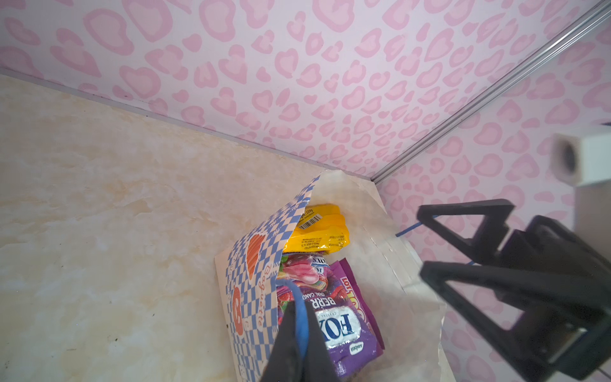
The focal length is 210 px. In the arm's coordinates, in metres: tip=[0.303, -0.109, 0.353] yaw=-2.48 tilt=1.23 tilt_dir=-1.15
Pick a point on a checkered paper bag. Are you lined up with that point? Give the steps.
Checkered paper bag: at (408, 309)
Spot straight below the gripper: (165, 360)
Gap right in the image ≈ 0.256 m
Gap up in the image ≈ 0.048 m
Image right, in the arm's axes = (cos(yaw), sin(yaw)) = (cos(-2.48), sin(-2.48)) = (-0.789, -0.614)
Image up, in the arm's axes = (-sin(yaw), cos(yaw)) = (0.614, -0.789)
Move = gap right · image right + gap up · image up = 0.256 · (-0.789, -0.614) + 0.048 · (0.614, -0.789) = (-0.173, -0.195) m
Target = tip + move = (0.303, -0.109) + (-0.173, -0.195) = (0.130, -0.304) m
Distance to move = √((-0.173)² + (-0.195)²) = 0.261 m
Lined up (within 0.02 m)? 0.261 ≥ 0.02, so no
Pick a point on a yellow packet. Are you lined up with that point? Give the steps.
Yellow packet: at (321, 232)
Spot straight below the gripper: (165, 360)
Gap right in the image ≈ 0.137 m
Gap up in the image ≈ 0.142 m
Image right, in the arm's axes = (cos(yaw), sin(yaw)) = (cos(-2.48), sin(-2.48)) = (-0.789, -0.614)
Image up, in the arm's axes = (-sin(yaw), cos(yaw)) = (0.614, -0.789)
Move = gap right · image right + gap up · image up = 0.137 · (-0.789, -0.614) + 0.142 · (0.614, -0.789) = (-0.021, -0.196) m
Target = tip + move = (0.303, -0.109) + (-0.021, -0.196) = (0.282, -0.305) m
Distance to move = √((-0.021)² + (-0.196)²) = 0.197 m
Lined up (within 0.02 m)? 0.197 ≥ 0.02, so no
